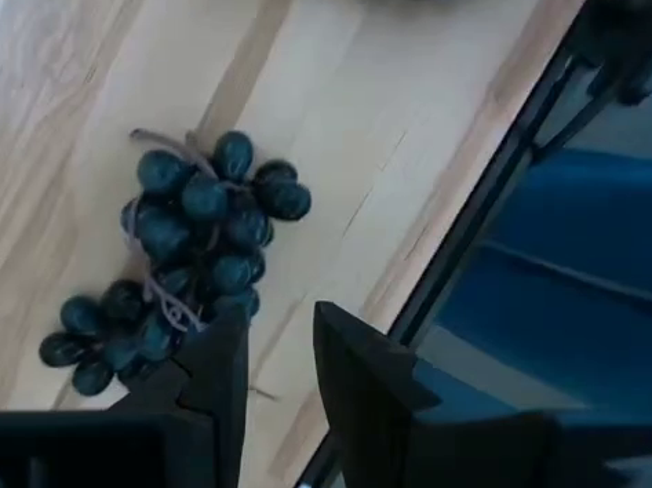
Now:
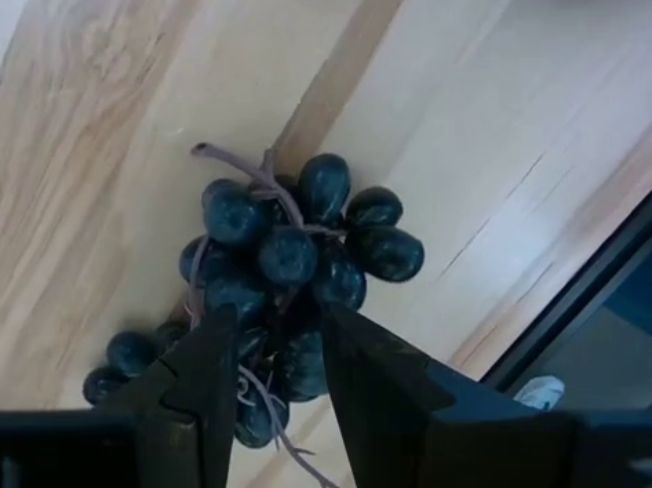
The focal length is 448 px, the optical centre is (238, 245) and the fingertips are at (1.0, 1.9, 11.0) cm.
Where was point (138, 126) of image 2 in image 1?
[85, 119]
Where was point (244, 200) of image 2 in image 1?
[170, 159]
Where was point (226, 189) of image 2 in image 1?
[155, 153]
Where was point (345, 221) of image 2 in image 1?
[252, 181]
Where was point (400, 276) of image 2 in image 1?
[295, 214]
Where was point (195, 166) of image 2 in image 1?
[132, 147]
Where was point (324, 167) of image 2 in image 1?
[232, 140]
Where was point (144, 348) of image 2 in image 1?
[94, 306]
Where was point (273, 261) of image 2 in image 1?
[192, 201]
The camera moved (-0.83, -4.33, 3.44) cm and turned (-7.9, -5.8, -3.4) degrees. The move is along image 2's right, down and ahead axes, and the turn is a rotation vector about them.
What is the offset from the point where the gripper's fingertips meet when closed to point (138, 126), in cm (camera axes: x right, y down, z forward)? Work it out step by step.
Same point in image 1: (85, 119)
Lens distortion: small
Without the rotation = (85, 119) rotated by (7.9, 5.8, 3.4) degrees = (137, 46)
Parallax in y = 46 - 126 = -80 px
Pixels from centre = 46 - 245 = -199 px
Depth = (focal length * move down - pixels from centre * move ahead) / parallax = (448 * (-4.33) - (-199) * 3.44) / (-80) = (-1939.84 - (-684.56)) / (-80) = -1255.28 / (-80) = 15.7 cm
Right of the camera = (x - centre x) * depth / focal length = (138 - 238) * 15.7 / 448 = -3.5 cm
Down from the camera = (y - centre y) * depth / focal length = (126 - 245) * 15.7 / 448 = -4.2 cm
From the fingertips = (right, down, depth) - fingertips = (-3.5, -4.2, 15.7) - (1.0, 1.9, 11.0) = (-4.5, -6.1, 4.7) cm
Between the fingers? no
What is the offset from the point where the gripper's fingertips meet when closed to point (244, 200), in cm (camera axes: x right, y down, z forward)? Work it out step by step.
Same point in image 1: (170, 159)
Lens distortion: small
Without the rotation = (170, 159) rotated by (7.9, 5.8, 3.4) degrees = (221, 91)
Parallax in y = 91 - 200 = -109 px
Pixels from centre = 91 - 245 = -154 px
Depth = (focal length * move down - pixels from centre * move ahead) / parallax = (448 * (-4.33) - (-154) * 3.44) / (-109) = (-1939.84 - (-529.76)) / (-109) = -1410.08 / (-109) = 12.9 cm
Right of the camera = (x - centre x) * depth / focal length = (244 - 238) * 12.9 / 448 = 0.2 cm
Down from the camera = (y - centre y) * depth / focal length = (200 - 245) * 12.9 / 448 = -1.3 cm
From the fingertips = (right, down, depth) - fingertips = (0.2, -1.3, 12.9) - (1.0, 1.9, 11.0) = (-0.8, -3.2, 1.9) cm
Between the fingers? no
